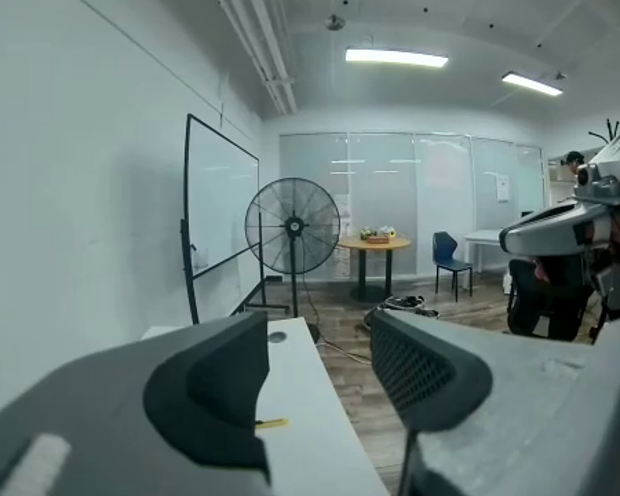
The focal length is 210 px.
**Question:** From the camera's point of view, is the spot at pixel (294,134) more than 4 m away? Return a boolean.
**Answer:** false

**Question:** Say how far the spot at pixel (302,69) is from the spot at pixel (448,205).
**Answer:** approximately 3.24 m

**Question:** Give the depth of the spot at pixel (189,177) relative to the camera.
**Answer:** approximately 0.96 m

